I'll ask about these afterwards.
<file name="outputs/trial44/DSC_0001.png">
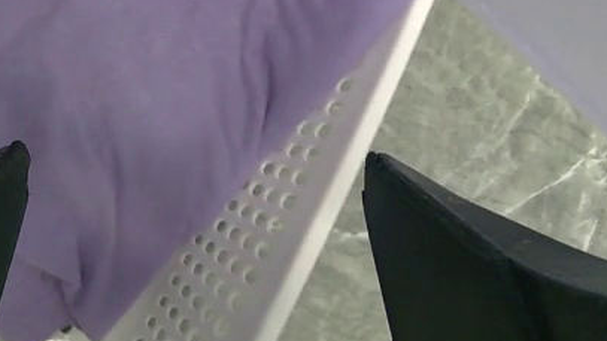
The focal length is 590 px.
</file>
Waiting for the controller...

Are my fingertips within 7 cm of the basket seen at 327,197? no
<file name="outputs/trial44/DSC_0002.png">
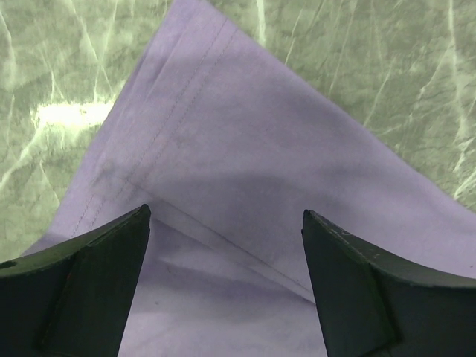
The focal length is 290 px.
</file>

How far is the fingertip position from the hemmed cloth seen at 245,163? 3.2 cm
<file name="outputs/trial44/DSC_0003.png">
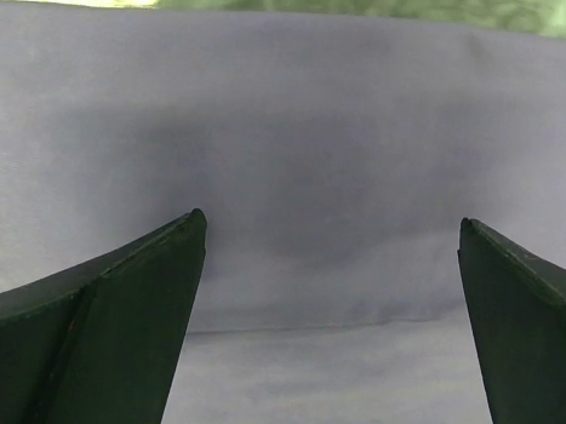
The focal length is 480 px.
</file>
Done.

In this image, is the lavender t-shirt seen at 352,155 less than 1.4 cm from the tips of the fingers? no
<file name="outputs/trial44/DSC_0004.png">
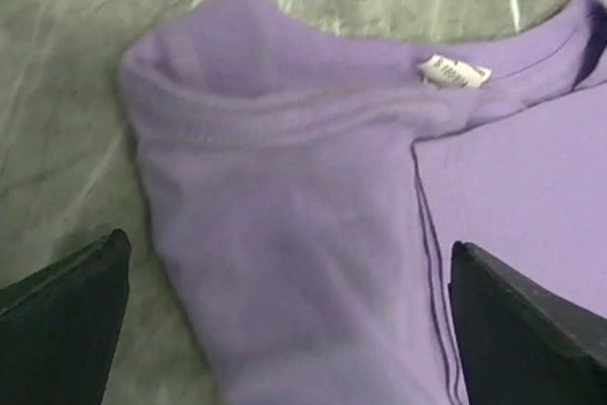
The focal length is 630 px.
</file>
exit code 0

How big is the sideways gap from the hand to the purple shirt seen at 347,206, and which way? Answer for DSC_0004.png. 1.6 cm to the right
